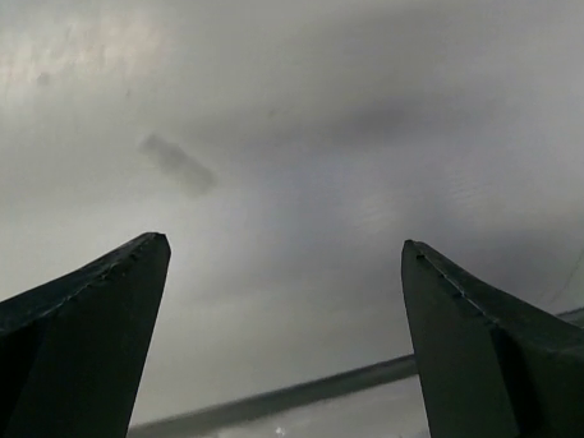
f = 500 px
**depth check: the spot at (156,429) vs the spot at (323,123), which is farther**
My answer is the spot at (156,429).

**Looking at this photo, what's the depth of the spot at (541,192)?**
It's 242 mm away.

**Which one is more distant from the lens: the spot at (441,185) or the spot at (426,331)?**
Looks like the spot at (441,185).

**In three-dimensional space, how far apart are the spot at (441,185) and the spot at (541,192)?**
Looks like 52 mm.

**Please tell me the depth of the spot at (270,299) as seen from the camera.**
243 mm or so.

